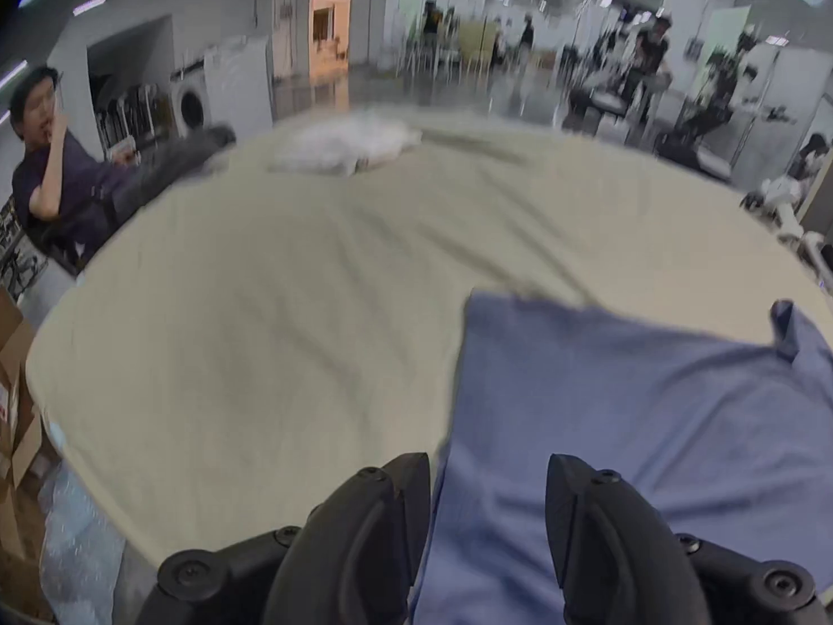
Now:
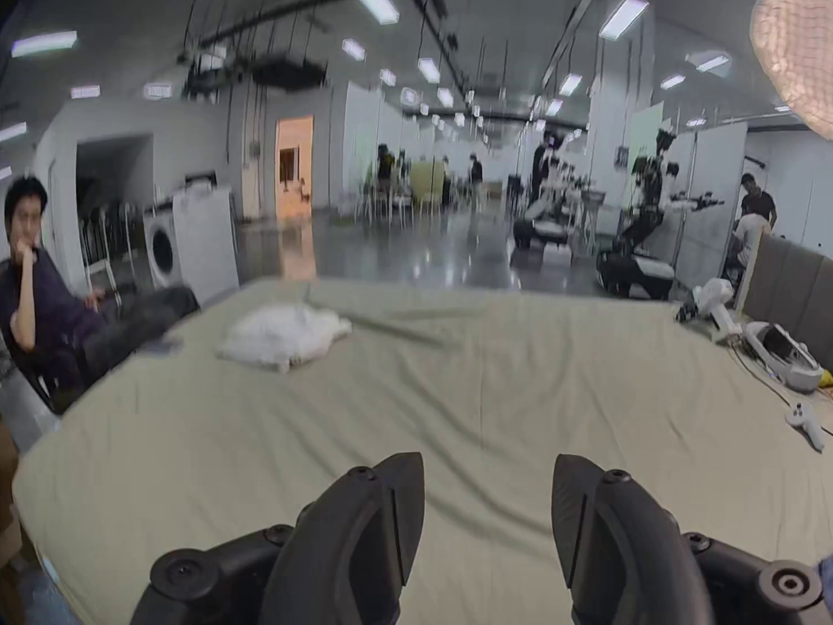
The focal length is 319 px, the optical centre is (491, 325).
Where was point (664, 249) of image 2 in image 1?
[724, 150]
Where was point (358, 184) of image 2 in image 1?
[401, 39]
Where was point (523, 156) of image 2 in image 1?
[583, 28]
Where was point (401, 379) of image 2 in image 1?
[483, 183]
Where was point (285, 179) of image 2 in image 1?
[319, 38]
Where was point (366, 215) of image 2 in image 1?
[408, 69]
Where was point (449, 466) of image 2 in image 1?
[545, 260]
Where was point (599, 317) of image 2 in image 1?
[671, 177]
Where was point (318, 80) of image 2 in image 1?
out of view
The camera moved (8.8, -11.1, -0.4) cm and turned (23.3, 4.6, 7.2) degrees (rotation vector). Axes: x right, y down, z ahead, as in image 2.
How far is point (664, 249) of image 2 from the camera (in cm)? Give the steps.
In image 1: (724, 150)
Lens distortion: too large to triangulate
Estimated depth ≈ 351.2 cm
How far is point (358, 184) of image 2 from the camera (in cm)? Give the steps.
In image 1: (401, 39)
Lens distortion: too large to triangulate
Estimated depth ≈ 590.9 cm
